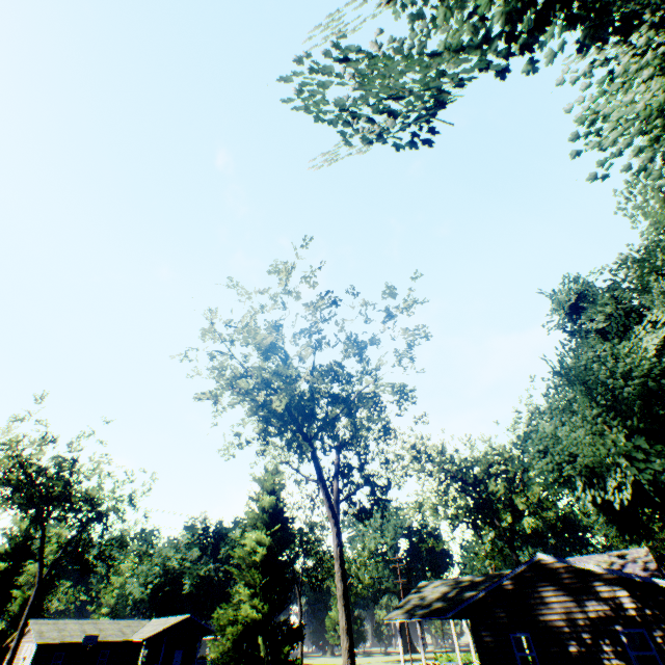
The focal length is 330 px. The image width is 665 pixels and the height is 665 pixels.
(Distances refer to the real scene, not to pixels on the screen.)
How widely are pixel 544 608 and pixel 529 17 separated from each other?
2476cm

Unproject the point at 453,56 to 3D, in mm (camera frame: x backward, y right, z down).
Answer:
(-7832, 2851, -6498)

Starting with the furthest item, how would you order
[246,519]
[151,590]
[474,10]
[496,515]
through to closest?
[151,590] → [496,515] → [246,519] → [474,10]

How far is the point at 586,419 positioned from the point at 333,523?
19734 millimetres

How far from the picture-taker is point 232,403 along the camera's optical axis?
69.3 ft

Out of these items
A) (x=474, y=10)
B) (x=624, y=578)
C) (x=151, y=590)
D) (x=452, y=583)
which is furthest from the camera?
(x=151, y=590)

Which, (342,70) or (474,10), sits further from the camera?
(342,70)

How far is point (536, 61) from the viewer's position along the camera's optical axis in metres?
7.32

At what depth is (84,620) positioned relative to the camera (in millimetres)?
44438

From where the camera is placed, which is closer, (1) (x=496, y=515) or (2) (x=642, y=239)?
(2) (x=642, y=239)

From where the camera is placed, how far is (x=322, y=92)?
23.7 feet

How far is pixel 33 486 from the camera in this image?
101 feet

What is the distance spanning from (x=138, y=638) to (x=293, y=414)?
4362 centimetres

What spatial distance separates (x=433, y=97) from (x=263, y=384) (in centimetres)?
1595

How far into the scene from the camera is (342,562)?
17.4 metres

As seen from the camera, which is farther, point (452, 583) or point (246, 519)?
point (246, 519)

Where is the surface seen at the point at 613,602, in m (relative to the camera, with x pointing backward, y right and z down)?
(-15.80, 13.35, 12.81)

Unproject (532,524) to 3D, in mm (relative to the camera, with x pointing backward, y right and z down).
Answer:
(-33031, 19870, 19045)

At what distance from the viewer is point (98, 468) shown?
106 ft

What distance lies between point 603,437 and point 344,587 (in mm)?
19440

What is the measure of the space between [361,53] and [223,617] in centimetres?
3380

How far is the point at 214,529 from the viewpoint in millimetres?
69000

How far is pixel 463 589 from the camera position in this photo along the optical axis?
72.8 feet
